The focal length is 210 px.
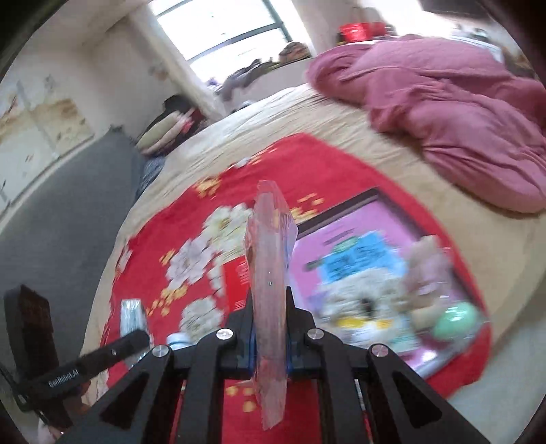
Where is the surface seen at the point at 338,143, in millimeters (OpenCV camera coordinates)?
(204, -288, 566)

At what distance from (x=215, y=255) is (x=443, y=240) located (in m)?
0.452

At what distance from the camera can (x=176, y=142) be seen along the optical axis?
163.2 cm

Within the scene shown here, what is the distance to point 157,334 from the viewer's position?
0.375 meters

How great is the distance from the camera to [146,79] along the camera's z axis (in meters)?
1.683

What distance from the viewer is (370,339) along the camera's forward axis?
17.3 cm

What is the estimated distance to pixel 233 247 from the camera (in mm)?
454

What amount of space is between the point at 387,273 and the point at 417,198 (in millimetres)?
215

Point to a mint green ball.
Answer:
[456,319]

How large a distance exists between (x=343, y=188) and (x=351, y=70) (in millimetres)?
644

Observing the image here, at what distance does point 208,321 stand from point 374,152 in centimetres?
55.4

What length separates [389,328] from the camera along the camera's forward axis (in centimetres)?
17.5

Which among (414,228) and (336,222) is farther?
(336,222)

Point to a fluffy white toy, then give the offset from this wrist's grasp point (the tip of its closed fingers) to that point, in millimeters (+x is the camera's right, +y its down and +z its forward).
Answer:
[362,304], offset (99, 35, 78)

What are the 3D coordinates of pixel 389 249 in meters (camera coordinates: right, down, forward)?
(0.185, 0.016, 0.290)

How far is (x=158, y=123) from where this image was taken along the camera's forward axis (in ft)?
5.088

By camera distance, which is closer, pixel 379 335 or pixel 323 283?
pixel 379 335

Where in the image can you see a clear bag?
[271,283]

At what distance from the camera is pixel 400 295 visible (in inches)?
7.51

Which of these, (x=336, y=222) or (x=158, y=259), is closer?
(x=336, y=222)

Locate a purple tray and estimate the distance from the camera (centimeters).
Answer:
(358, 232), 33.5 centimeters
